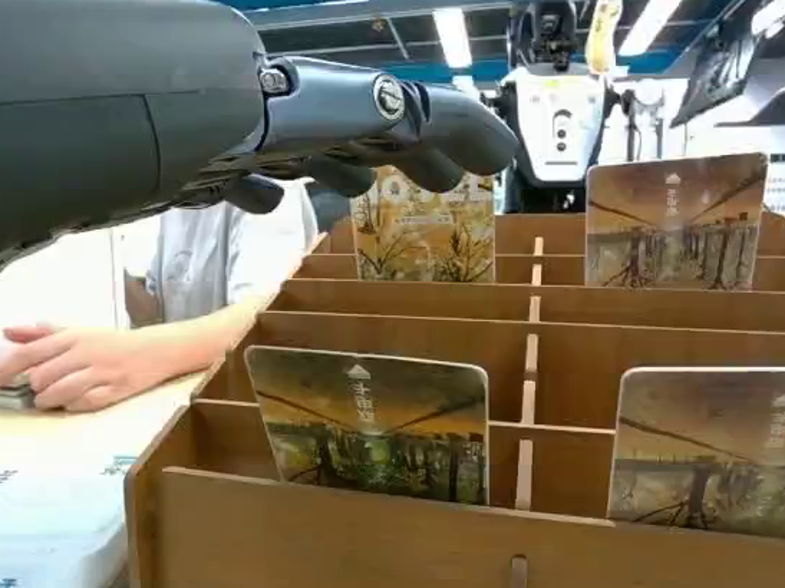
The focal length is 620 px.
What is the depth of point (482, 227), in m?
0.207
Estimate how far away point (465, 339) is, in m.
0.189
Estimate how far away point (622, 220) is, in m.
0.194
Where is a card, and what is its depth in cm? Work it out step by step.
Location: (673, 208)
Opposite edges: (676, 159), (676, 287)
Size in pixels = 287 - 159 = 128 px
Real size: about 4.0 cm
Distance from the camera = focal length * real size / size in pixels = 620 * 4.0 / 128 = 19.4 cm
